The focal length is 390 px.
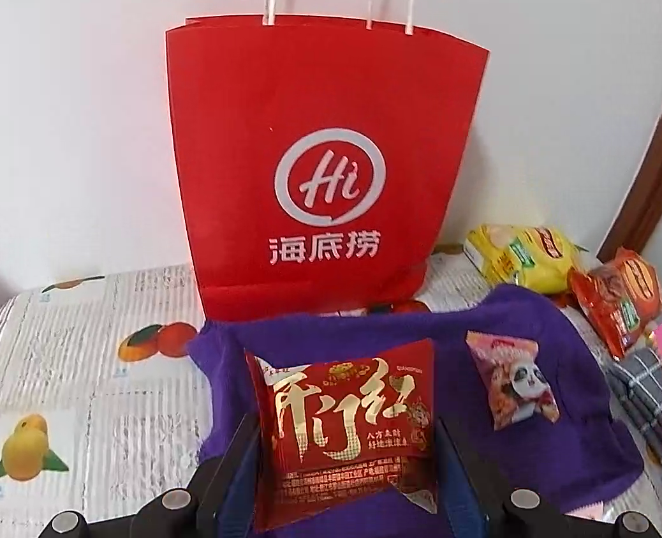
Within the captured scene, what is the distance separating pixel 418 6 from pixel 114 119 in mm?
308

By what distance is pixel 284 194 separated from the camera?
292 millimetres

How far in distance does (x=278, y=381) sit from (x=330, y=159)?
20.7 centimetres

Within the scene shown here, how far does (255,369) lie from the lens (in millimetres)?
114

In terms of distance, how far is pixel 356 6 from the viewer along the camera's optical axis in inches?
12.05

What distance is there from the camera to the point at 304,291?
364mm

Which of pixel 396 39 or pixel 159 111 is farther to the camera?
pixel 159 111

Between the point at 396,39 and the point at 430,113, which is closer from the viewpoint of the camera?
the point at 396,39

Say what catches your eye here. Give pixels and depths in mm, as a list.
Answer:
- purple cloth (541,449): 274 mm
- fruit-print tablecloth (56,392): 286 mm
- small panda snack packet (515,385): 278 mm

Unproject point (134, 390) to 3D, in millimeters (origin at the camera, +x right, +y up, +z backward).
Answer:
(-175, -101, -302)

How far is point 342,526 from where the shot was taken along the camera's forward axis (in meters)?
0.224

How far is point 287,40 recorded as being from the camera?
0.218 m

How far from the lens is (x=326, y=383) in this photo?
0.346 ft

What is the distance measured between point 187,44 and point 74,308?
31.5 cm

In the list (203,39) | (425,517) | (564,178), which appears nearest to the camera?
(203,39)

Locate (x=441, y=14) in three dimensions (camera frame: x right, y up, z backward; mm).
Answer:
(105, 261, -324)

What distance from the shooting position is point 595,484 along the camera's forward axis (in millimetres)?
224

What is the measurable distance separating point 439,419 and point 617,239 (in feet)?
2.324
